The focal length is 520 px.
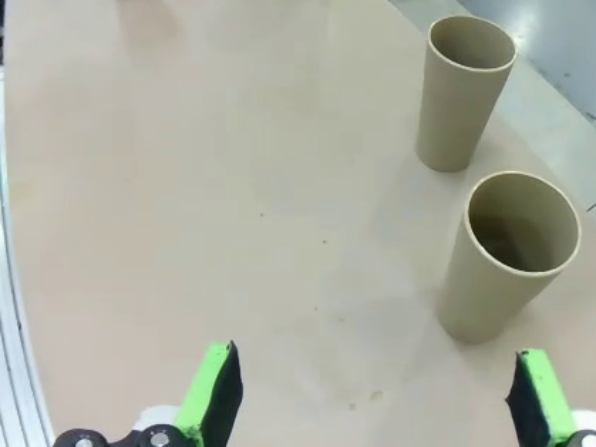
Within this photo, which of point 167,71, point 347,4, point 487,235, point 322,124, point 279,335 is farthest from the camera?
point 347,4

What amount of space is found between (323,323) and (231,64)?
0.381m

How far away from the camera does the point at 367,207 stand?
527mm

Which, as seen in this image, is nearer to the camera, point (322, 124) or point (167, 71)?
point (322, 124)

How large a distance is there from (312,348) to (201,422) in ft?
1.191

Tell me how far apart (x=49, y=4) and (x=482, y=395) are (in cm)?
89.8

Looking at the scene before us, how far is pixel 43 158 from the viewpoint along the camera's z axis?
1.921 ft

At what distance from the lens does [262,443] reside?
406 mm

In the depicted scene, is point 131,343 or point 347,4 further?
point 347,4

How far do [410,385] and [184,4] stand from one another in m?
0.649

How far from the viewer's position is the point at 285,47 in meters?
0.673

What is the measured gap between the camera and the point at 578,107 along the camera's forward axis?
1784 mm

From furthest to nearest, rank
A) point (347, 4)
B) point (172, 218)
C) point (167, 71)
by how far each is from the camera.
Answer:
1. point (347, 4)
2. point (167, 71)
3. point (172, 218)

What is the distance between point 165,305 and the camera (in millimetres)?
478

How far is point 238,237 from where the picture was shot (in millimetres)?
515

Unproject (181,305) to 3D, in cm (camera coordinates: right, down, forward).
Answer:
(-11.3, 7.9, 47.7)

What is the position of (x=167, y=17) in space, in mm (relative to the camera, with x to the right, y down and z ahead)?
(-208, -315, 726)

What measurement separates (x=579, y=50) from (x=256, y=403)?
7.394ft

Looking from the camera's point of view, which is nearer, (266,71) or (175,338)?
(175,338)

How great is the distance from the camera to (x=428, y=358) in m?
0.438

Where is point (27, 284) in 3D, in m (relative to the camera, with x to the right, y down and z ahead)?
(-0.293, 0.068, 0.494)

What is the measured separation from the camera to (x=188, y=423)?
0.312 ft

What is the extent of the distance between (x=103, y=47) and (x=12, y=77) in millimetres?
156
